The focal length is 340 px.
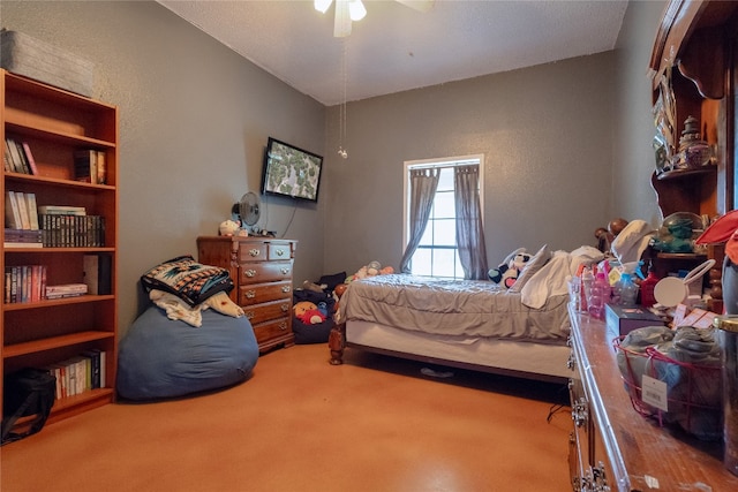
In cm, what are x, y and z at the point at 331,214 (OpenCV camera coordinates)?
(-52, -43, 477)

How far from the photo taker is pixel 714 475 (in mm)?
406

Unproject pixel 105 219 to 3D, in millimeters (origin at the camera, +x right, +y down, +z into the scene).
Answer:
(-1756, -177, 2273)

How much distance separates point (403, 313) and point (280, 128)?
2656mm

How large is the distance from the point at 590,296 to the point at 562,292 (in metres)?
1.10

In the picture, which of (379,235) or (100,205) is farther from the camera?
(379,235)

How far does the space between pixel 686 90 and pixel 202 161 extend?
3268mm

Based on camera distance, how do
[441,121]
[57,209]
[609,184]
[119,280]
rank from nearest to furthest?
[57,209] < [119,280] < [609,184] < [441,121]

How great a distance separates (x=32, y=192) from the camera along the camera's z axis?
6.86ft

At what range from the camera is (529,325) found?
7.62ft

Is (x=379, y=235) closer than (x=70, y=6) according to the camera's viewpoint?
No

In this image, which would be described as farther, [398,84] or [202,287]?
[398,84]

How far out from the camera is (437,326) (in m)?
2.64

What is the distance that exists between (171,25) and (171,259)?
1939mm

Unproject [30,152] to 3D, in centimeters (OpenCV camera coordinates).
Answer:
(-200, -55, 201)

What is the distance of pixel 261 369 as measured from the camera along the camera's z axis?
291 centimetres

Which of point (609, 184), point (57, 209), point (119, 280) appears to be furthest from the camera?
point (609, 184)

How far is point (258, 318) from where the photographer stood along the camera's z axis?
3189 millimetres

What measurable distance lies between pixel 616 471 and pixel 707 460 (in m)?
0.11

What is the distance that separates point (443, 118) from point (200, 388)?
3682 millimetres

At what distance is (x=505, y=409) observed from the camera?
225cm

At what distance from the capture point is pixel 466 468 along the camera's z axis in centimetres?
164

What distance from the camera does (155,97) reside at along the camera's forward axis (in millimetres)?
2723
